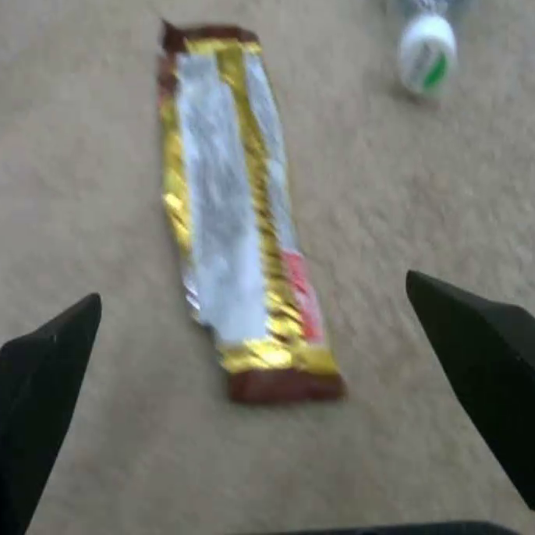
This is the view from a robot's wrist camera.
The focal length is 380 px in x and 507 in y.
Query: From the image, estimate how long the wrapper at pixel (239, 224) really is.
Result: 19.9 centimeters
